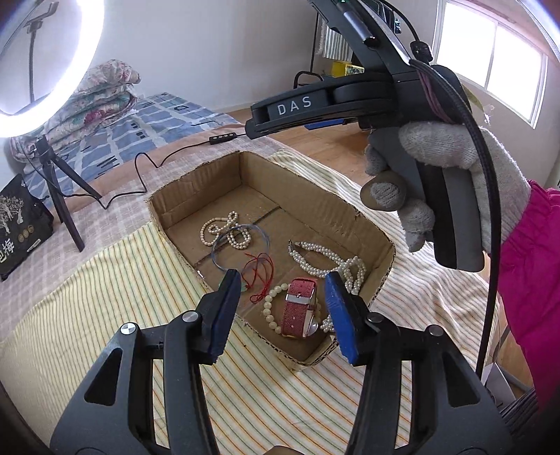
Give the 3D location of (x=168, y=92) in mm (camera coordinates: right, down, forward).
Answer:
(-720, -818, 1063)

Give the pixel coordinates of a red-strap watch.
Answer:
(299,308)

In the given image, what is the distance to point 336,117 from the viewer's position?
0.103 m

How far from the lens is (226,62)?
1.305m

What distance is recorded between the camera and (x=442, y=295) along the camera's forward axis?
22.5cm

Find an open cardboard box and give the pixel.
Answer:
(371, 227)

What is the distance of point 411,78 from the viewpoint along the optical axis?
7.2cm

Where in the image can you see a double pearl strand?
(329, 260)

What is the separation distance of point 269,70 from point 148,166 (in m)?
1.723

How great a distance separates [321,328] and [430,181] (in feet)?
0.521

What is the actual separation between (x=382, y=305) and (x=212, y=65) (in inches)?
69.17

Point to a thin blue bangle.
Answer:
(224, 245)

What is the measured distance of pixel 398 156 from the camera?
120mm

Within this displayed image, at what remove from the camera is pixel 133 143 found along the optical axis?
52.8cm

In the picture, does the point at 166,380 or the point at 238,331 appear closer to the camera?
the point at 166,380

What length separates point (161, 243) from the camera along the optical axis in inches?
10.20

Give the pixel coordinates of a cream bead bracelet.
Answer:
(268, 308)

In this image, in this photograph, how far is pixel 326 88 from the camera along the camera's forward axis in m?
0.093

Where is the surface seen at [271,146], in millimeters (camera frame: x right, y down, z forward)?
(-22, -168, 465)

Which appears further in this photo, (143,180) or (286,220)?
(143,180)

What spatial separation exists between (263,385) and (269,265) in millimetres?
135

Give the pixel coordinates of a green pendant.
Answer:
(244, 286)

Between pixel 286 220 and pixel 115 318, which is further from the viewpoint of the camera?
pixel 286 220
